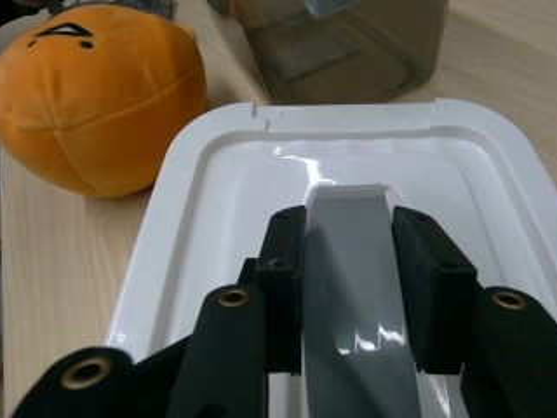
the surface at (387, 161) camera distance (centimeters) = 17
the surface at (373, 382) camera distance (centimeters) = 7
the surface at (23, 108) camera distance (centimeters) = 20
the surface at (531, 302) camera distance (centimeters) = 6
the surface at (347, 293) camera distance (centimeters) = 8
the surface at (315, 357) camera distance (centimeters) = 7
